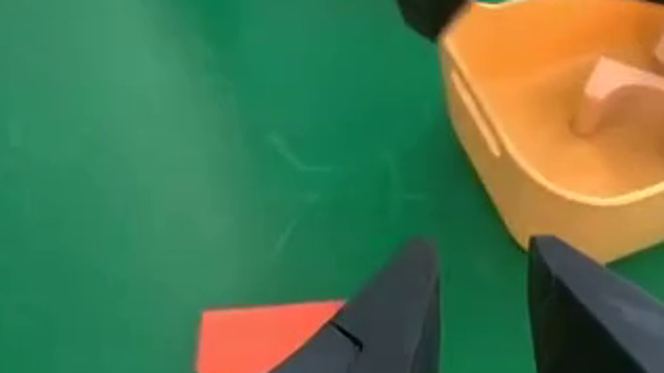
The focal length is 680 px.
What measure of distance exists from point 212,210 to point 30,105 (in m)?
0.130

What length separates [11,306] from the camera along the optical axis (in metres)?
0.319

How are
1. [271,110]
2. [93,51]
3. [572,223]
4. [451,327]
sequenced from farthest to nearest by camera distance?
[93,51]
[271,110]
[451,327]
[572,223]

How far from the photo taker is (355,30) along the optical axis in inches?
15.57

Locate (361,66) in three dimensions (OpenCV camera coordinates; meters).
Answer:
(0.017, -0.067, 0.378)

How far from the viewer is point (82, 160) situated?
362mm

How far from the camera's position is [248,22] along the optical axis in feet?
1.346

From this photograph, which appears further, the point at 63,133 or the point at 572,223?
the point at 63,133

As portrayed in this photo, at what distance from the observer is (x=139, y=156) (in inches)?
14.16

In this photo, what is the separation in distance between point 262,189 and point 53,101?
13.5 centimetres

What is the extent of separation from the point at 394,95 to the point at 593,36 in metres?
0.112

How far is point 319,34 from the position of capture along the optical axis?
1.301 ft

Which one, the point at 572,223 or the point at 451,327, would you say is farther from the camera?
the point at 451,327

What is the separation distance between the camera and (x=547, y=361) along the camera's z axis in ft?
0.317

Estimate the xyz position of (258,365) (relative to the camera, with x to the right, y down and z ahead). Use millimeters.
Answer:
(-27, 69, 274)

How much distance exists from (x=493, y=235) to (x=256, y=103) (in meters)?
0.147

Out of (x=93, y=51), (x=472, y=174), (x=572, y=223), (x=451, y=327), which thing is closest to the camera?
(x=572, y=223)

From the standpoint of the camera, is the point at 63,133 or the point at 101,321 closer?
the point at 101,321

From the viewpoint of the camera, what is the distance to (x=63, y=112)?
15.09 inches

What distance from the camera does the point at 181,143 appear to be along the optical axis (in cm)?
36.1

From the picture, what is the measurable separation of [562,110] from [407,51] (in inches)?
3.71

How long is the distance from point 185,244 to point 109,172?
0.061 meters

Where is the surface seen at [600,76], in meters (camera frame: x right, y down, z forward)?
(0.131, -0.054, 0.315)
